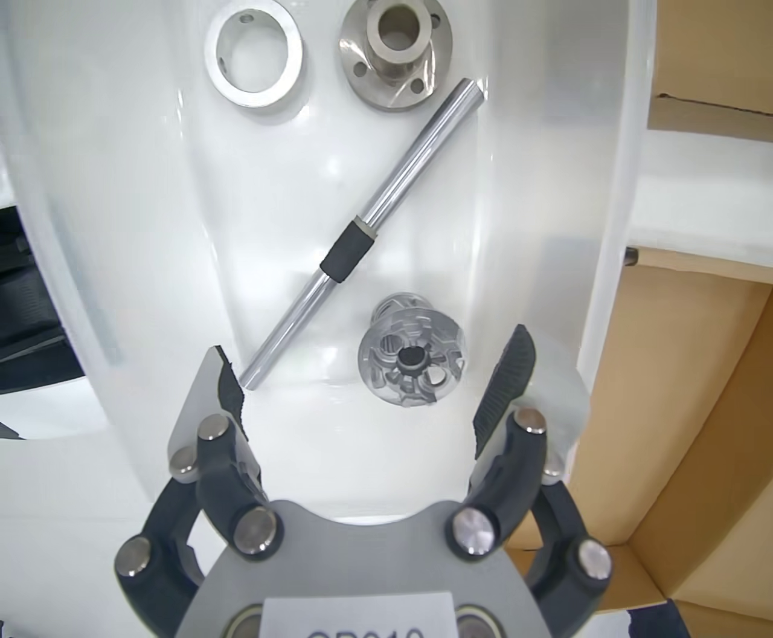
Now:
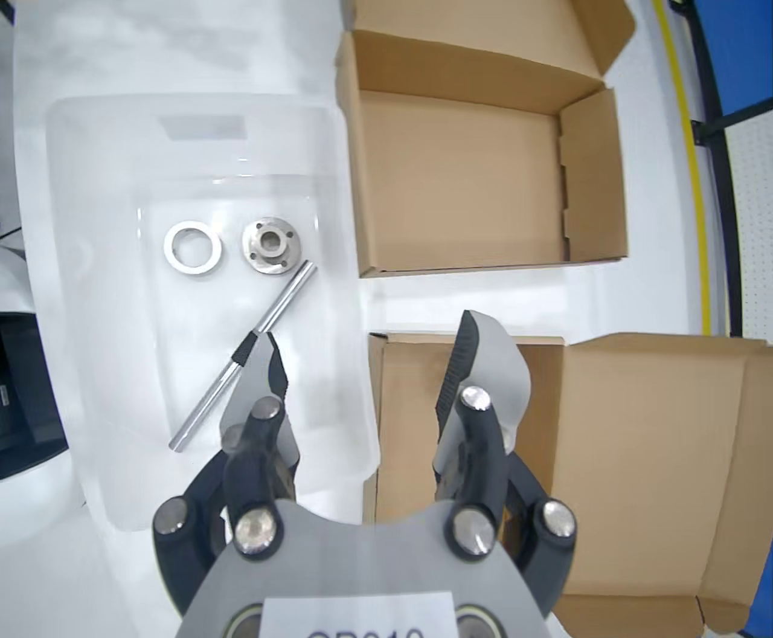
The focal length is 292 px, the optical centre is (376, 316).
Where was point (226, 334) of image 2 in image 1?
[315, 222]
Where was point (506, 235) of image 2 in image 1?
out of view
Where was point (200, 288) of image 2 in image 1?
[267, 136]
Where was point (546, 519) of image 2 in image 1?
on the gripper
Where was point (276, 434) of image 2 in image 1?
on the gripper
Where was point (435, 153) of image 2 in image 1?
out of view
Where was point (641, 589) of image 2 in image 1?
out of view
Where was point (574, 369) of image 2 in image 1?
out of view
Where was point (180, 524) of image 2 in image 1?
on the gripper
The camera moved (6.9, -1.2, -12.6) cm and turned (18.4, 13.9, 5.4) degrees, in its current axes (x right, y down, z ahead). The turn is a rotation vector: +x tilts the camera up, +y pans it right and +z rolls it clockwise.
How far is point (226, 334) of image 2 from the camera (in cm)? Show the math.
In image 1: (315, 222)
Lens distortion: small
Without the rotation = (315, 222) rotated by (-18.4, -13.9, -5.4) degrees = (235, 325)
Shift in x = 235 − 226 = 9 px, too small to triangulate
Estimated depth ≈ 28.9 cm
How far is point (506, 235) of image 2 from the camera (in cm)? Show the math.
In image 1: out of view, so can't triangulate
Estimated depth ≈ 36.4 cm
